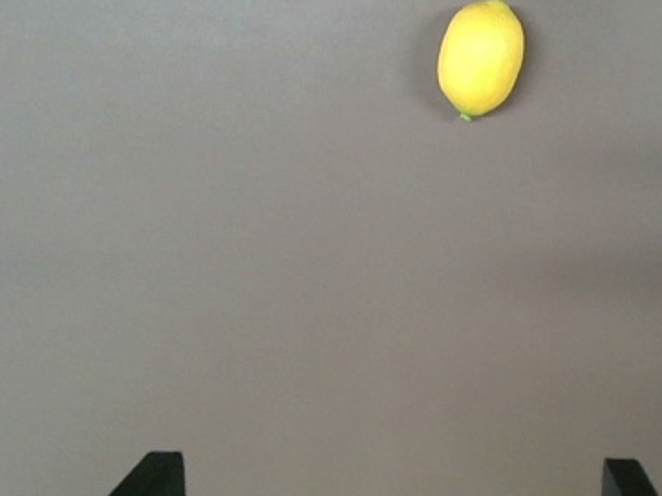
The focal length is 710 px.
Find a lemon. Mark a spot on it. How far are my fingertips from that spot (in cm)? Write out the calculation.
Where the fingertips would meet: at (394, 493), depth ≈ 16.4 cm
Lemon: at (480, 61), depth ≈ 51.9 cm
Ahead = object depth - fingertip depth = 51.9 - 16.4 = 35.5 cm
Right of the fingertips ≈ 4.0 cm
Down from the fingertips ≈ -18.2 cm
Straight-line distance = √(ahead² + right² + down²) = √(35.5² + 4.0² + (-18.2)²) = 40.1 cm
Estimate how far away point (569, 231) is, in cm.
60.8
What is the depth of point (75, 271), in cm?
63.2
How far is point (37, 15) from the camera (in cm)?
58.0
